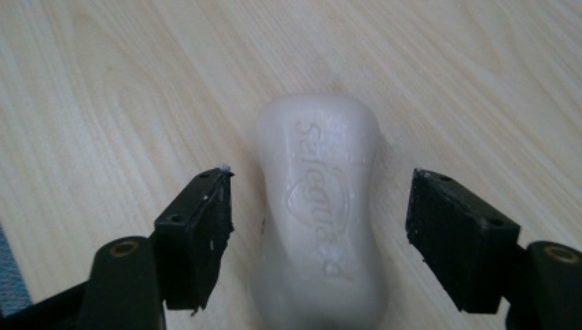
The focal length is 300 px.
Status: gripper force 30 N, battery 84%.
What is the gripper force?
30 N
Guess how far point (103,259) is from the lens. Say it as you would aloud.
Six centimetres.
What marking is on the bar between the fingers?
Embossed lettering reading "Safeguard"
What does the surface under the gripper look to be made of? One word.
Wood
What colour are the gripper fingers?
Black
